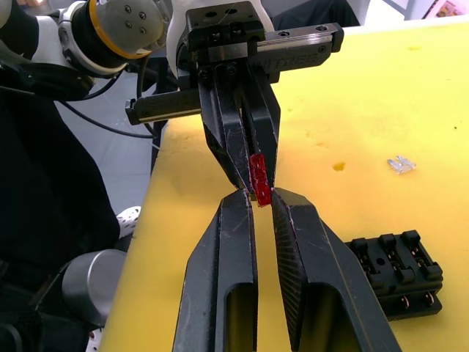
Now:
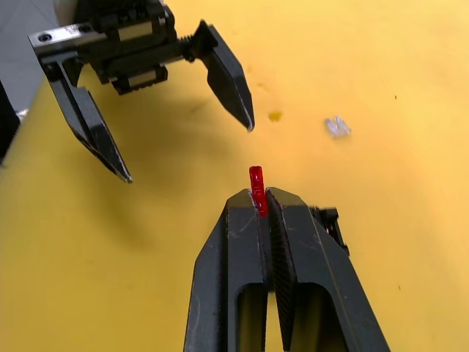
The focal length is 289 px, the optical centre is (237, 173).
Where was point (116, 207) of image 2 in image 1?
hidden
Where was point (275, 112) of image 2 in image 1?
[339, 163]
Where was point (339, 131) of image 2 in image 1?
[404, 167]
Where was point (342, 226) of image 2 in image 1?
[430, 253]
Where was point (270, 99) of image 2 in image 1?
[331, 153]
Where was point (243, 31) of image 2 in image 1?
[296, 106]
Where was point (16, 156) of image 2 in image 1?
[141, 227]
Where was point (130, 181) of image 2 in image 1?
hidden
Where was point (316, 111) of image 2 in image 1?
[376, 155]
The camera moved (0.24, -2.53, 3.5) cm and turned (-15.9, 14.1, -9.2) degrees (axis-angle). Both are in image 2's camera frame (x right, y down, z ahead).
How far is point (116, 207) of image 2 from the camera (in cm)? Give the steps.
Same point in image 1: hidden, so can't triangulate
Depth by eye ≈ 17.2 cm
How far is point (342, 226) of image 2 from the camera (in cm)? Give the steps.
Same point in image 1: (430, 253)
Lens distortion: small
Corrected for the turn = (430, 253) rotated by (15.9, -14.1, 9.2) degrees = (328, 187)
Disparity in y = 187 - 226 = -39 px
Pixels from centre = 187 - 173 = 14 px
Depth = (focal length * move down - pixels from centre * move ahead) / disparity = (289 * (-2.53) - 14 * 3.5) / (-39) = (-731.17 - 49) / (-39) = -780.17 / (-39) = 20.0 cm
